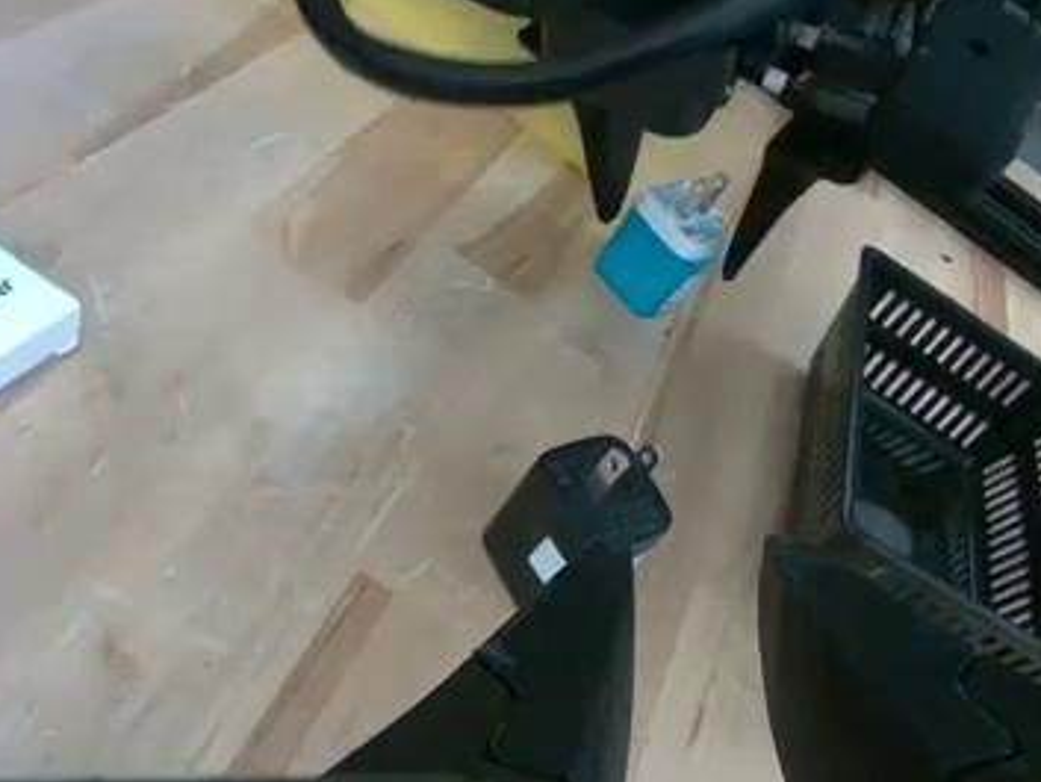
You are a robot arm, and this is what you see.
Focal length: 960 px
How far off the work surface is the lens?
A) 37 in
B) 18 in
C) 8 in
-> C)
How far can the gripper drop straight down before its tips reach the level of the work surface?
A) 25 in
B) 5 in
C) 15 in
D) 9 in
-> B)
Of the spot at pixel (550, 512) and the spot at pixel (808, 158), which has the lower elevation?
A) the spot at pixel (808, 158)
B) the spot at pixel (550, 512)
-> B)
